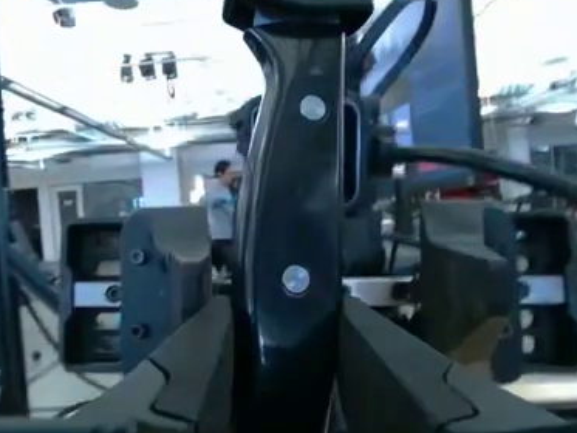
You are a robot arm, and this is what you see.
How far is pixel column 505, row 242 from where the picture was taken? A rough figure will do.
172 millimeters from the camera.
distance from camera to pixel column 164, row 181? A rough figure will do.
Its depth is about 4335 millimeters.
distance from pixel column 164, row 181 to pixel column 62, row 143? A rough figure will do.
Somewhere around 942 millimeters.
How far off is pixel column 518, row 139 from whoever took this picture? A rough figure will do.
Approximately 4712 millimeters.
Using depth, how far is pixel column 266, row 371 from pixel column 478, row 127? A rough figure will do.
My estimate is 760 millimeters.
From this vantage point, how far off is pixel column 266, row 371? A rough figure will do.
Around 97 millimeters.
